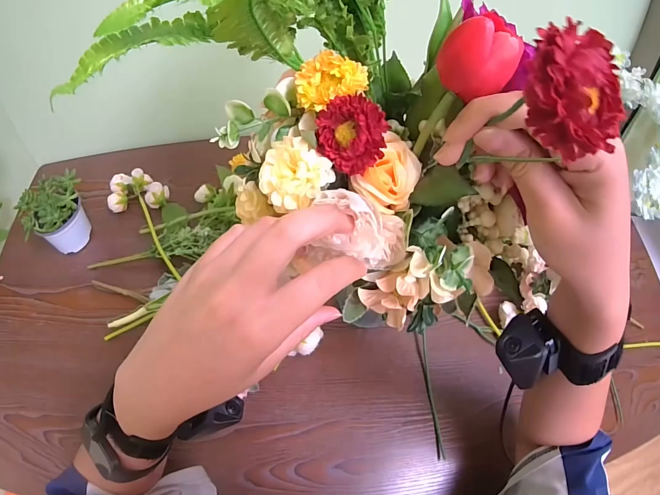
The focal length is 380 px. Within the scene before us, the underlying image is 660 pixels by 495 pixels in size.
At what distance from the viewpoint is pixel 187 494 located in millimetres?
274

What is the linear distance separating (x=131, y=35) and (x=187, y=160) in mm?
455

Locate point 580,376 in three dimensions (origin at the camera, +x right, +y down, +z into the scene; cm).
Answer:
(16.5, 8.0, 19.6)

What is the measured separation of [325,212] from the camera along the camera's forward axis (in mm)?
181

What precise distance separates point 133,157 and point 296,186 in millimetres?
536

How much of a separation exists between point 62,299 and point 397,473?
0.492 metres

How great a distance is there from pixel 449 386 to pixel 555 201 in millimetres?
319

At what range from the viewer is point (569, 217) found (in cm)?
14.2

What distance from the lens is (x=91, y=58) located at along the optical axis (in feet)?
0.502

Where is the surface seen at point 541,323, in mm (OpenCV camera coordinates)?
(142, 48, 221)

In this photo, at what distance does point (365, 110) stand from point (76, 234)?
47.1 cm

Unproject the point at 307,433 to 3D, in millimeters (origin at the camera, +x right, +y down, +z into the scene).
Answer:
(-20, 199, 371)

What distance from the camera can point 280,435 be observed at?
0.366 m

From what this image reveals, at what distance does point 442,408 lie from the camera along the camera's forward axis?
1.283 feet

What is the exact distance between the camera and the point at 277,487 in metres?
0.336

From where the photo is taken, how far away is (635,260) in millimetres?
524

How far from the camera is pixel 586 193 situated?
135 millimetres
